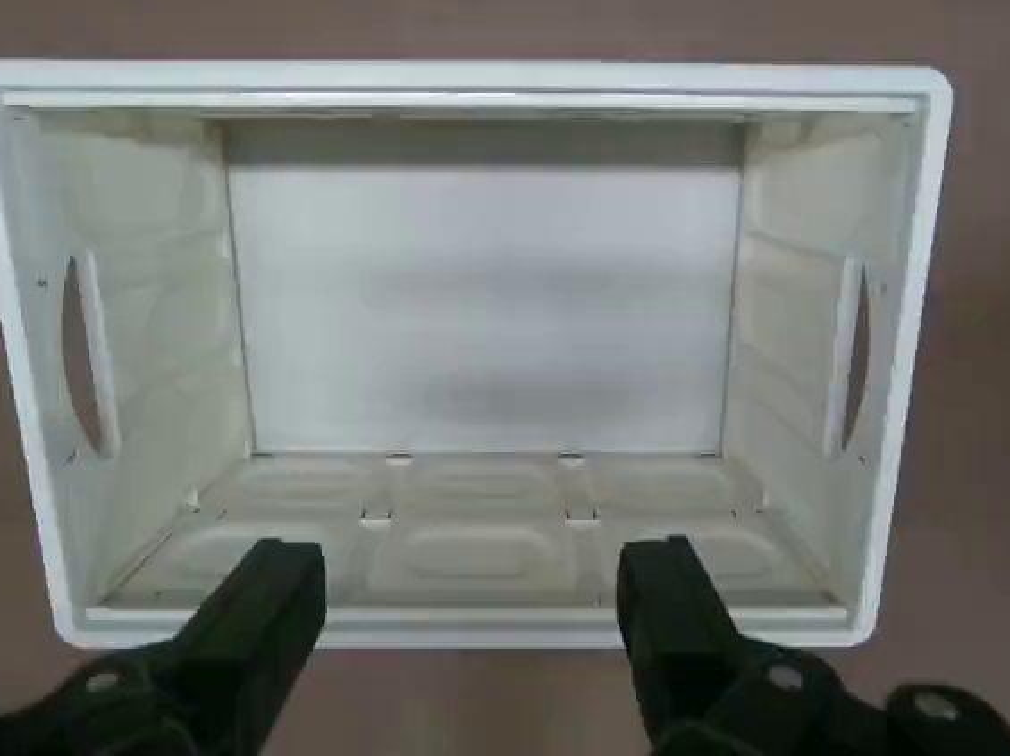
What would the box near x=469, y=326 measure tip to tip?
Approximately 41.8 cm.
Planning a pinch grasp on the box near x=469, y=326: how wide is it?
Approximately 27.7 cm.
